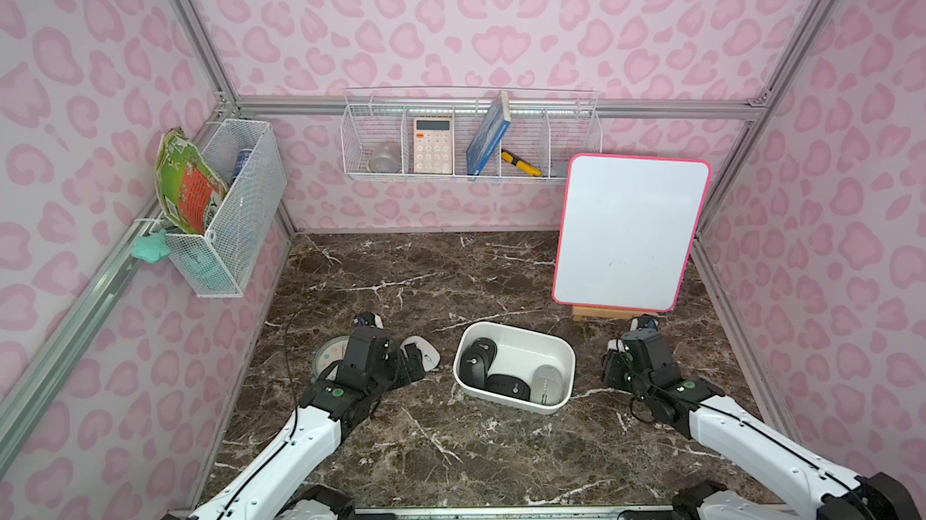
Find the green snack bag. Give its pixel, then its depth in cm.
(187, 186), 75.1 cm
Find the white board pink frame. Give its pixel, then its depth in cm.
(627, 233), 92.7 cm
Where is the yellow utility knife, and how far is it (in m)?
(525, 167), 0.998 m
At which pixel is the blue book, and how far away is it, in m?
(482, 147), 0.927 m
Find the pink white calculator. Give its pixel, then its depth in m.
(433, 141), 0.966 m
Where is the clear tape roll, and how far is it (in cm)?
(380, 163), 99.2 cm
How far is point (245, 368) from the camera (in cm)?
101.6
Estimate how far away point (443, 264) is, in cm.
115.5
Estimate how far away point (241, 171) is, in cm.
80.1
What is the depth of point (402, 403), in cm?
91.3
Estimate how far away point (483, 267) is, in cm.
115.2
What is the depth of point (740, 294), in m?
1.111
